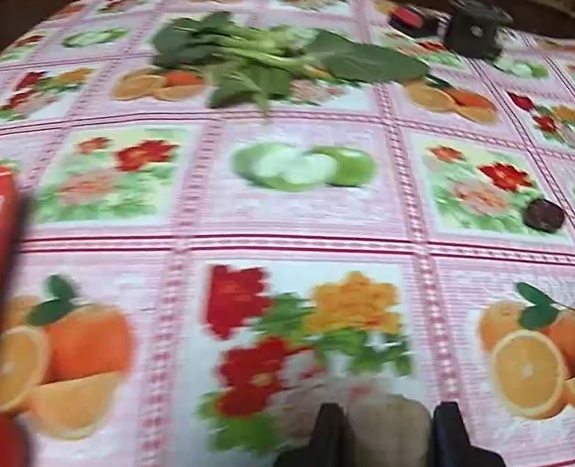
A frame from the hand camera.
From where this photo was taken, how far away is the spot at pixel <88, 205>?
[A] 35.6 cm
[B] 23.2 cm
[B] 23.2 cm
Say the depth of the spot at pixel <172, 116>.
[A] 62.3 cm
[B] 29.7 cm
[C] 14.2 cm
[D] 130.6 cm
[B] 29.7 cm
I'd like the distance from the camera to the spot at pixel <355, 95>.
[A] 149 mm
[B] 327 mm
[B] 327 mm
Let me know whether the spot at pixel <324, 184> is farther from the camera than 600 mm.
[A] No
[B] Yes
[A] No
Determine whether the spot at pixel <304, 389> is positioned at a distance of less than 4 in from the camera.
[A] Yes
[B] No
[B] No
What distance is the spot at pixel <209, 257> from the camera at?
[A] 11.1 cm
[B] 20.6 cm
[B] 20.6 cm
